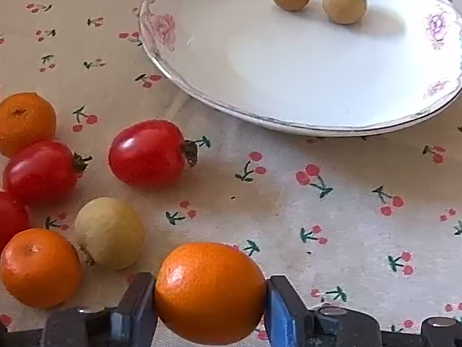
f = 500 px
- With x growing to the right, is centre_x minus the small orange @ column 37, row 262's x greater than zero?
= yes
- After a left-right flip of the image, is the small orange @ column 37, row 262 to the left or right of the pale yellow fruit @ column 108, row 229?
= right
